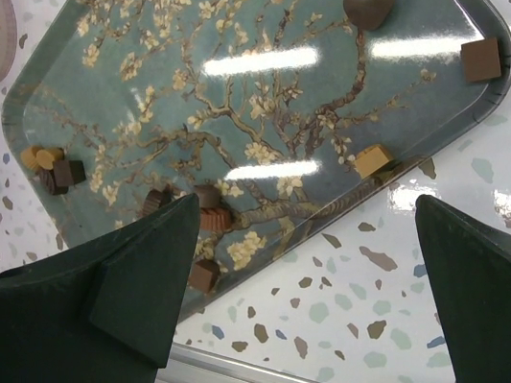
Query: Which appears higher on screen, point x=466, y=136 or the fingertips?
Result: Point x=466, y=136 is higher in the image.
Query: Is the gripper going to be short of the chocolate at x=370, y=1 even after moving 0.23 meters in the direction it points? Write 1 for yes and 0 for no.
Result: 0
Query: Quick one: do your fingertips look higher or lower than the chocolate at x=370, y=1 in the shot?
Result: The fingertips are lower in the shot.
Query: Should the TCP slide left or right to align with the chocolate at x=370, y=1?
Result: Should be right.
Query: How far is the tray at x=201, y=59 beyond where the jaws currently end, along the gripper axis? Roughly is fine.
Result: Roughly 19 centimeters.
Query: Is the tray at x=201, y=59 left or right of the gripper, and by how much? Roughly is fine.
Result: Roughly 9 centimeters left for the tray at x=201, y=59.
